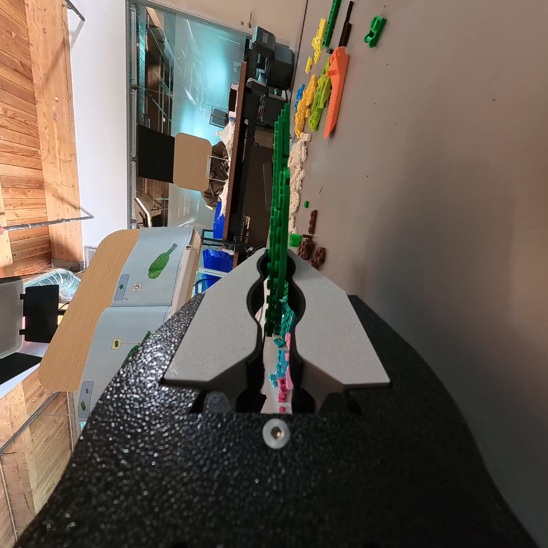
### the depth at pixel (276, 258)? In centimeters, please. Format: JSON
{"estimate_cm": 11.2}

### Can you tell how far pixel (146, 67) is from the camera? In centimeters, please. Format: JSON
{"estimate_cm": 319.1}

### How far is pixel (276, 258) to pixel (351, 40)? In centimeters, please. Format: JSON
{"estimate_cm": 23.1}

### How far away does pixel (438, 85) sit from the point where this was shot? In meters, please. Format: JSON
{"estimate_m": 0.103}

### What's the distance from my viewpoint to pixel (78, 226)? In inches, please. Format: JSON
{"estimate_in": 136.6}

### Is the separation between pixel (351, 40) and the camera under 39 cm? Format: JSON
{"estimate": true}

